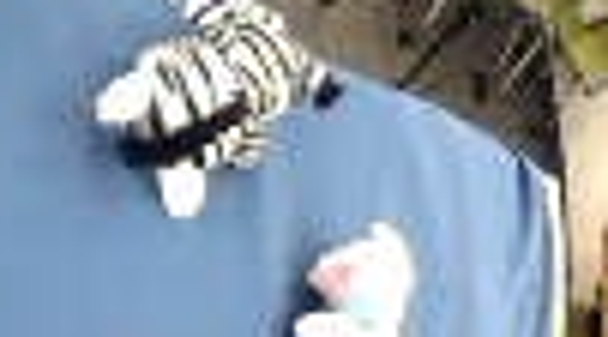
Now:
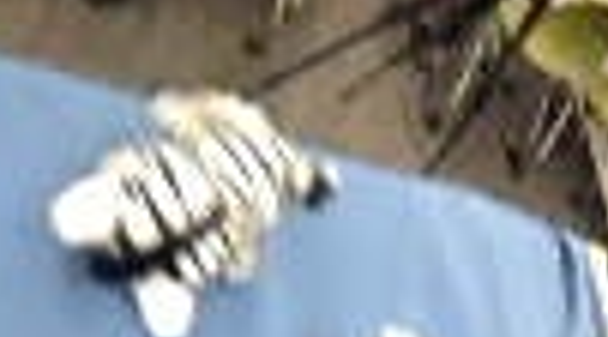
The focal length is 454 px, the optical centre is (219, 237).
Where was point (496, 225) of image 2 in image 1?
[466, 143]
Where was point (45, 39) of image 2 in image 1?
out of view
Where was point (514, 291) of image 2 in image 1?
[477, 205]
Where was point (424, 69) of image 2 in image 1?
out of view
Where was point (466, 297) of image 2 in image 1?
[436, 205]
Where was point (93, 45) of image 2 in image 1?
out of view
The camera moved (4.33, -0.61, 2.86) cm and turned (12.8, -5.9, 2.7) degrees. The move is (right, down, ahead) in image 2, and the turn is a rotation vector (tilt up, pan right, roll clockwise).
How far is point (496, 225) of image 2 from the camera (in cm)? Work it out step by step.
Match in image 1: (466, 143)
Lens distortion: too large to triangulate
Depth by eye ≈ 48.1 cm
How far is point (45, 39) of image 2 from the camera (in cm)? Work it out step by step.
Match in image 1: out of view, so can't triangulate
Depth by eye ≈ 115.5 cm
